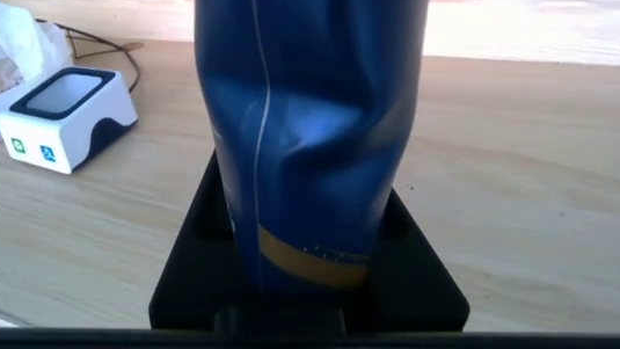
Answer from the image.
The white scanner box is roughly 14 centimetres across.
